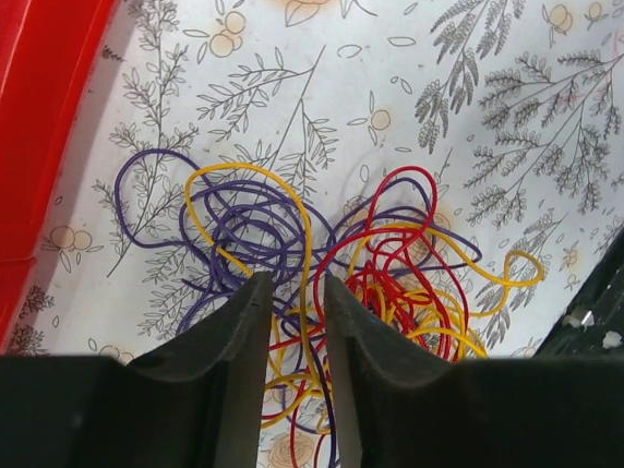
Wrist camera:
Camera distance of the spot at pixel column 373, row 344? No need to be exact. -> I'd say 8 cm.
